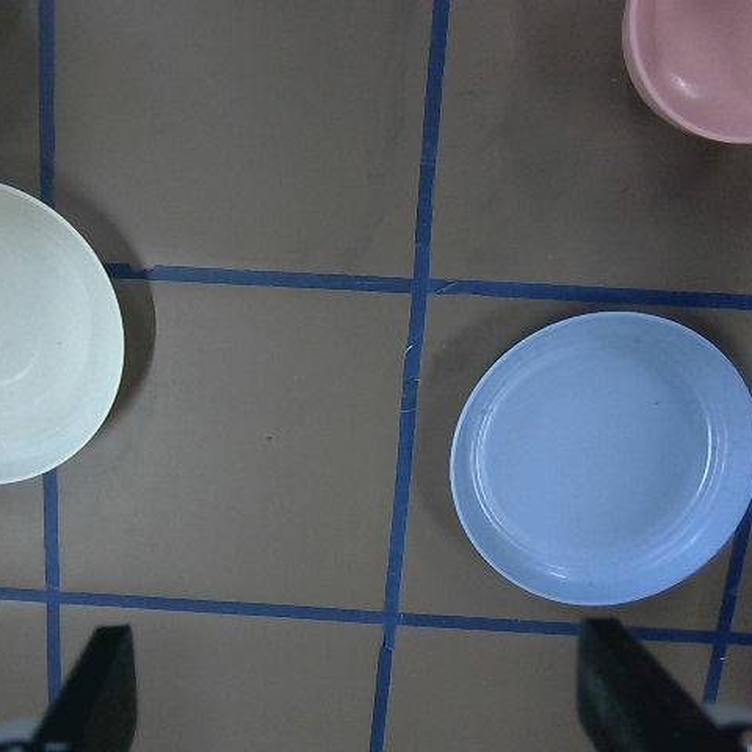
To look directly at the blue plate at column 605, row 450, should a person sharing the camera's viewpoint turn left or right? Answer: Right.
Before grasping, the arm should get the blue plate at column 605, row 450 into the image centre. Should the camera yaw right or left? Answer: Right.
